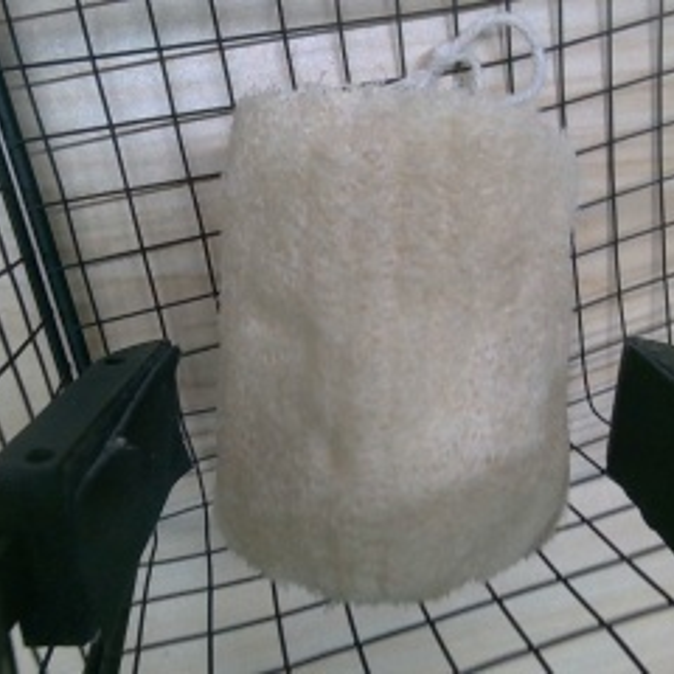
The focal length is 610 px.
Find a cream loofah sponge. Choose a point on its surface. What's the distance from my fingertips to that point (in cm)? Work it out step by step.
Where the fingertips would meet: pixel (389, 377), depth ≈ 11.4 cm
Cream loofah sponge: pixel (388, 338), depth ≈ 8.7 cm
Forward = object depth − fingertip depth = 8.7 − 11.4 = -2.7 cm
Right of the fingertips ≈ -0.2 cm
Down from the fingertips ≈ -0.7 cm
Total distance = √(forward² + right² + down²) = √((-2.7)² + (-0.2)² + (-0.7)²) = 2.8 cm
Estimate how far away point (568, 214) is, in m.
0.095
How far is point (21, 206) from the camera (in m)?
0.125
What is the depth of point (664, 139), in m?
0.153
